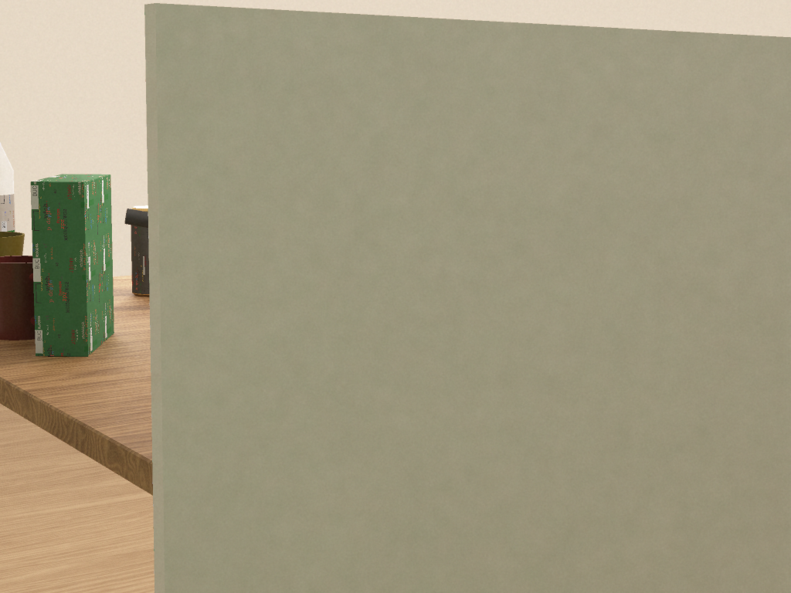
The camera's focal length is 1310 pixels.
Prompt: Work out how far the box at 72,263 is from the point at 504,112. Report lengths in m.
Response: 0.58

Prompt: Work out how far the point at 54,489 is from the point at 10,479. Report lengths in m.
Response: 0.17

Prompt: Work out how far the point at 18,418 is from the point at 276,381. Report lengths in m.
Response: 3.54

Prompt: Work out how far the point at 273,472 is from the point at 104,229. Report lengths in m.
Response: 0.61

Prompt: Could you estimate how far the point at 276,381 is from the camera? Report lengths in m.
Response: 1.10

